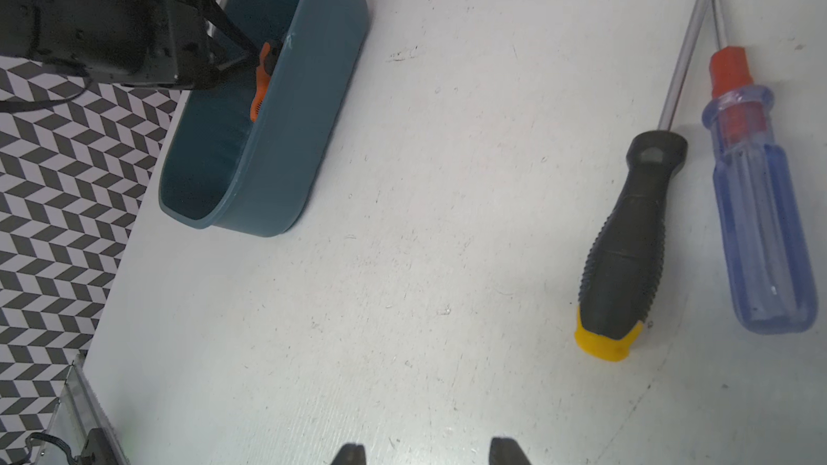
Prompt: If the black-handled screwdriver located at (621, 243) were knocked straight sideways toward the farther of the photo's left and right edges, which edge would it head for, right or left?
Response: left

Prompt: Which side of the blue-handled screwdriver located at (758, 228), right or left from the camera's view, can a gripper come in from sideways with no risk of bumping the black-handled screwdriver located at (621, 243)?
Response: right

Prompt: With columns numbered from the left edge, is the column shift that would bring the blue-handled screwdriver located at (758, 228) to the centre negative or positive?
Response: negative

